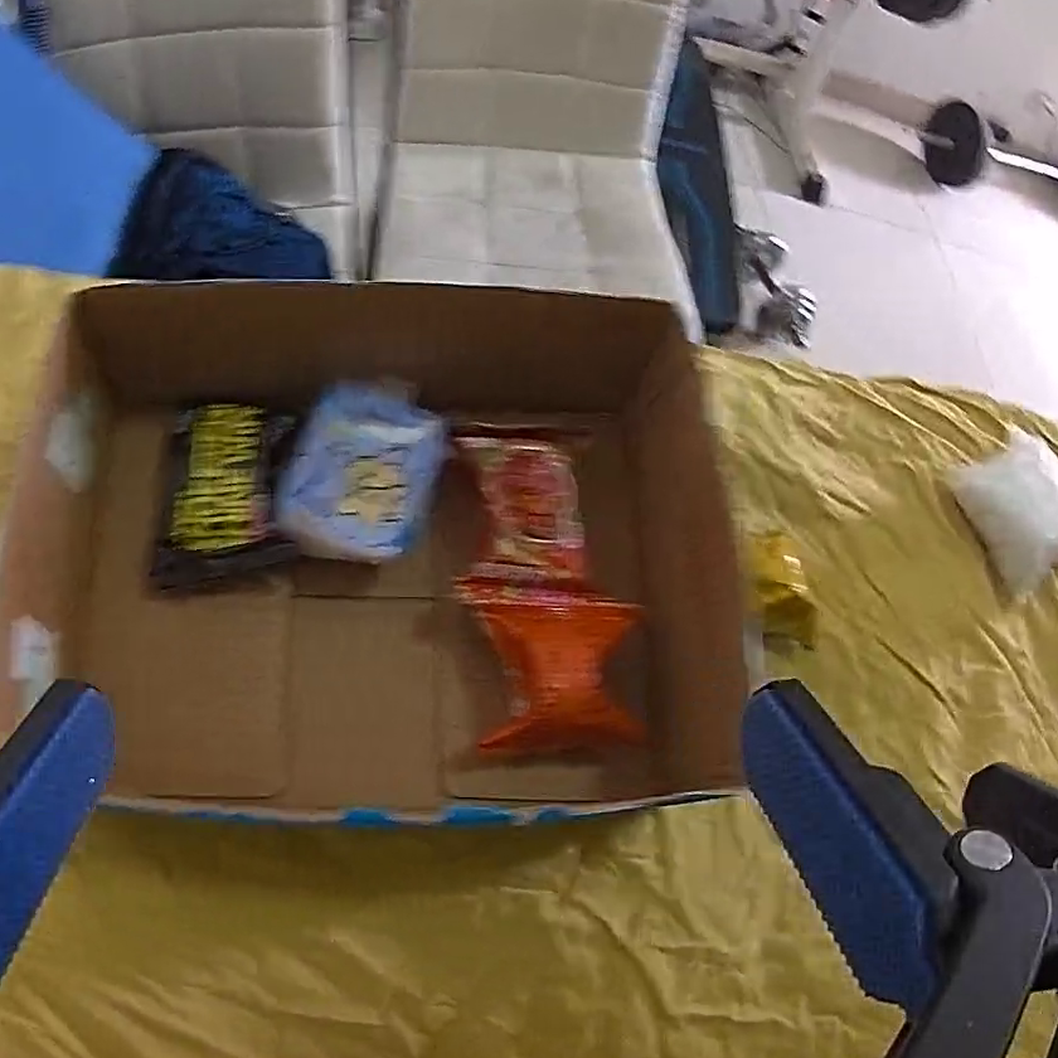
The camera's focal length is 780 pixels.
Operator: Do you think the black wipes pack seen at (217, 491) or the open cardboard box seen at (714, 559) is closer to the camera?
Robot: open cardboard box
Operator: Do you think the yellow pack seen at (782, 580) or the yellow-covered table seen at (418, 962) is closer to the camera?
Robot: yellow-covered table
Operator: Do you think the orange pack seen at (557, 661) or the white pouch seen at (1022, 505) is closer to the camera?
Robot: orange pack
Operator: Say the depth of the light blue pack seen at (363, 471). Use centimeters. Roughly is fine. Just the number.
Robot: 40
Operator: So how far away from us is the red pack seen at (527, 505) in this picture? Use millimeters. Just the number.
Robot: 400
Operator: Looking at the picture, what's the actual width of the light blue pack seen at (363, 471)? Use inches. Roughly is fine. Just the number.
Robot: 3
